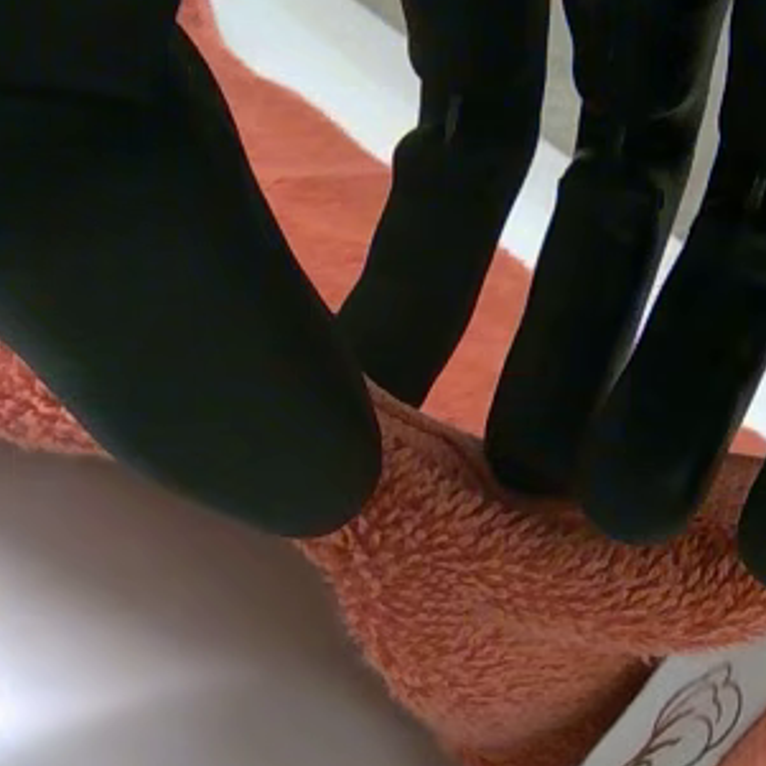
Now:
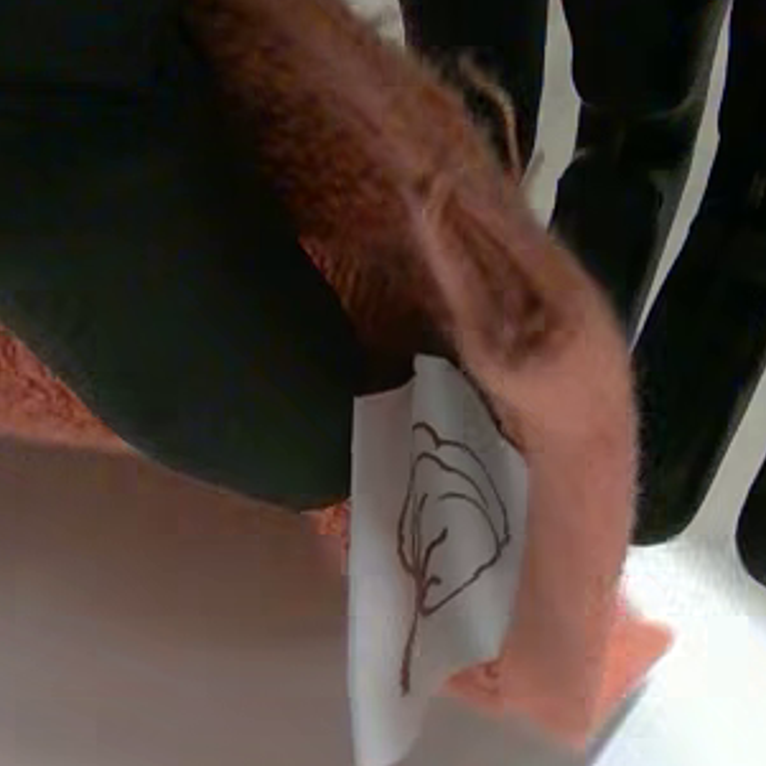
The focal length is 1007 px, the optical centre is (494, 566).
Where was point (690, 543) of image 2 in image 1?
out of view
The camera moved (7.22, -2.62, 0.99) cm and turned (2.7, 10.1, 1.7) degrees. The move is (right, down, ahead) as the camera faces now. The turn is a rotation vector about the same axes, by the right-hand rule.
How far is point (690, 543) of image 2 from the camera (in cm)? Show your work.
Match in image 1: out of view, so can't triangulate
Estimated depth ≈ 67.5 cm
